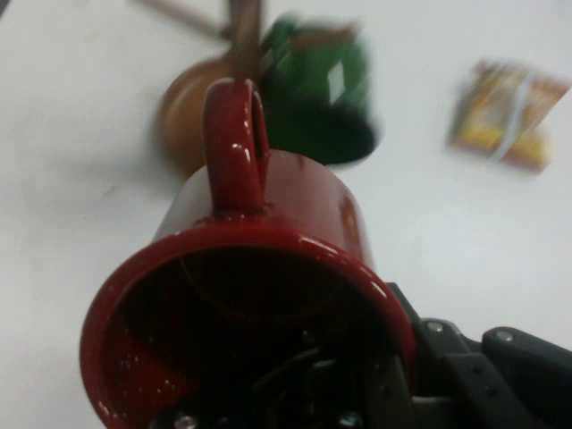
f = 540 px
- sensor-to-handle at <234, 147> distance: 0.121 m
- depth at the surface at <468, 235>: 0.456 m
- the surface at <525, 177> depth estimate: 0.478 m
